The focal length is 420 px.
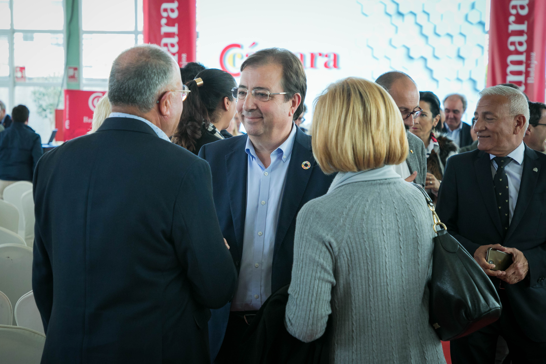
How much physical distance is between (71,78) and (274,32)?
5.03 meters

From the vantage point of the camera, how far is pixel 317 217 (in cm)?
112

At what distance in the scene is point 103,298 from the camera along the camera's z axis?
1147mm

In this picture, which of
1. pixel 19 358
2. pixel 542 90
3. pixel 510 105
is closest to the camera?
pixel 19 358

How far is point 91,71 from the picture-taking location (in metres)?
9.89

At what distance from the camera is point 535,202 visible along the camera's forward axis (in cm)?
195

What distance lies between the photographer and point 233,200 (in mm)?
1647

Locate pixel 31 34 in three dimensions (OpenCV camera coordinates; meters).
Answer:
(-5.72, -3.50, 9.84)

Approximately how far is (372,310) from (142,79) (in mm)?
948

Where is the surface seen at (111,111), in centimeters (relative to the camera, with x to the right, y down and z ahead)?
(-50, -22, 129)

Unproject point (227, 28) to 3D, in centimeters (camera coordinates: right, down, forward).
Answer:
(-90, -303, 821)

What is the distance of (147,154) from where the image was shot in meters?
1.16

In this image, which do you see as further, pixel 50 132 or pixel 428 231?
pixel 50 132

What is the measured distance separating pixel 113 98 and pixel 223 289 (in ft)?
2.19

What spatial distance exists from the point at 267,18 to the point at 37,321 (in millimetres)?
7544

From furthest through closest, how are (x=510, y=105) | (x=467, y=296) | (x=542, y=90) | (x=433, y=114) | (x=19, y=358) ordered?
(x=542, y=90)
(x=433, y=114)
(x=510, y=105)
(x=19, y=358)
(x=467, y=296)

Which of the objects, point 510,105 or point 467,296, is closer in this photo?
point 467,296

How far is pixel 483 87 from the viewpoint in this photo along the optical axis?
7.98 m

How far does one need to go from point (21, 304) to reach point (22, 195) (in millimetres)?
2296

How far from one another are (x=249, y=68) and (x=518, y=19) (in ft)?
20.5

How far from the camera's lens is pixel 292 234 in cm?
154

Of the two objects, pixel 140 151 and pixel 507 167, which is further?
pixel 507 167

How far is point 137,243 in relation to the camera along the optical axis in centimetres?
115
